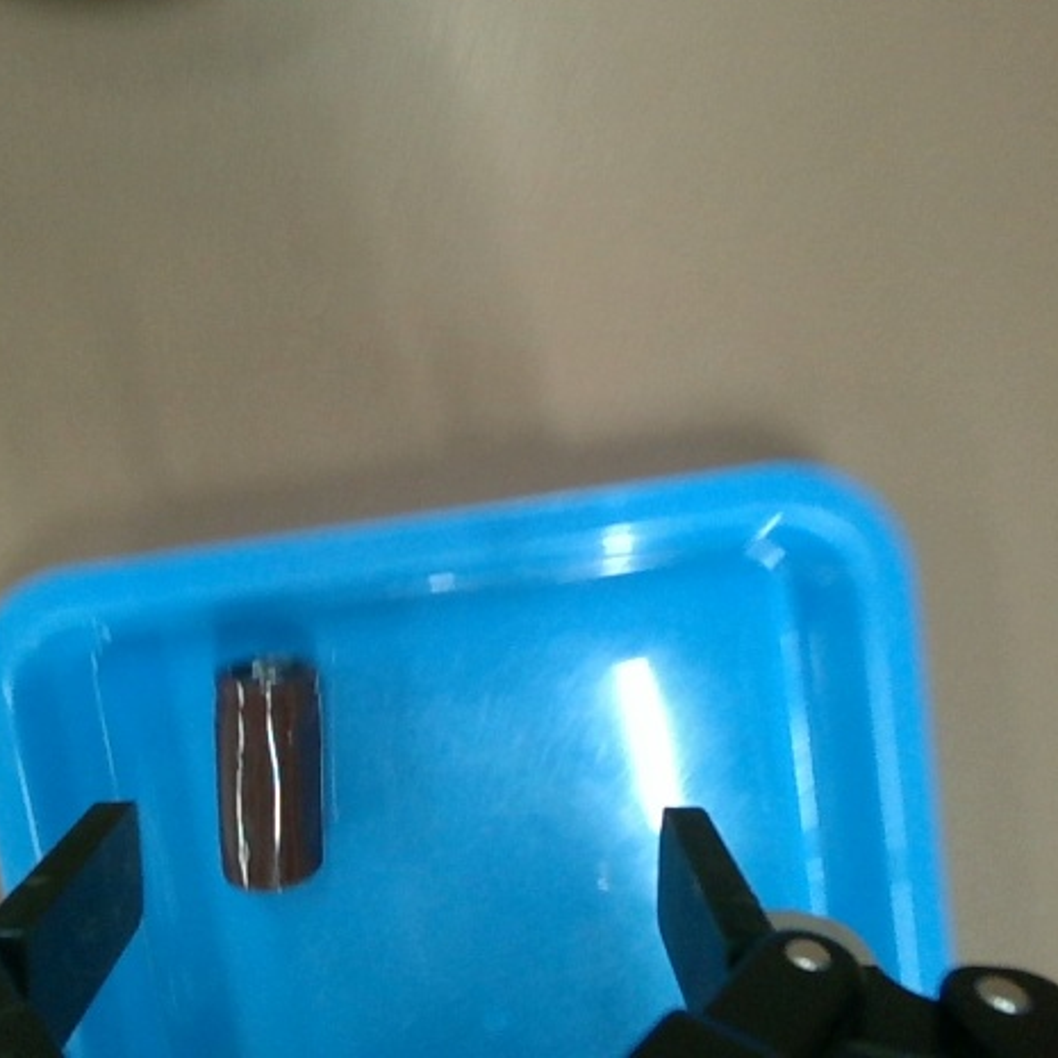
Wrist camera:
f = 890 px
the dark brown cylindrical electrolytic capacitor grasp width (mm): 29
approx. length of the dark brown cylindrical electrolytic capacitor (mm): 63
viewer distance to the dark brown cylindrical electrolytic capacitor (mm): 242
